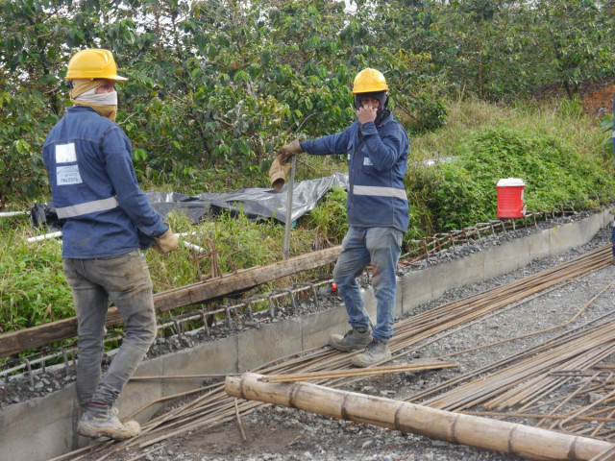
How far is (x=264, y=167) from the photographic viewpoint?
7.81m

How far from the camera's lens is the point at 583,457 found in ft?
10.6

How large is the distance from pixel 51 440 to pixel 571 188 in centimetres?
808

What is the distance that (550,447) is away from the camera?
3371 millimetres

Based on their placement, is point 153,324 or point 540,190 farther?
point 540,190

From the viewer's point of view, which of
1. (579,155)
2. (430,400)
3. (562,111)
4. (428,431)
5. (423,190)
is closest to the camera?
(428,431)

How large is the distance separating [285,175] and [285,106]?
7.61 ft

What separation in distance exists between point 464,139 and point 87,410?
793cm

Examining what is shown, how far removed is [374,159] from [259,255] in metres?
1.52

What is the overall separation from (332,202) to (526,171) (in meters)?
3.88

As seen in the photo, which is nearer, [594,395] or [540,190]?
[594,395]

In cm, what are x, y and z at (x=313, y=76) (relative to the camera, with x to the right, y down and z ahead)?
(8, -204, 907)

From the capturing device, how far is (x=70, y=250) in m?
4.14

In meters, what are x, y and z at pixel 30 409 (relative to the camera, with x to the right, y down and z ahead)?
(-1.64, 1.06, 4.06)

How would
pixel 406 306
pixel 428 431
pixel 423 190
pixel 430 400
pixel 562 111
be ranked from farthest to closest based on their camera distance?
pixel 562 111
pixel 423 190
pixel 406 306
pixel 430 400
pixel 428 431

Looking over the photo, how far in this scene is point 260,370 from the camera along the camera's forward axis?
5.26 meters

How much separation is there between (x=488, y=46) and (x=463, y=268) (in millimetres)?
7501

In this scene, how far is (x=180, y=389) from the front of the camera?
496cm

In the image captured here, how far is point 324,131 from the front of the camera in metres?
9.44

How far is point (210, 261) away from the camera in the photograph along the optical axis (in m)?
5.43

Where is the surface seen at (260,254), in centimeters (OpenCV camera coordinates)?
(-41, 21, 606)

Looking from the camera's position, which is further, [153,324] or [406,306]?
[406,306]

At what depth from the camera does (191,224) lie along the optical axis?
6.45m
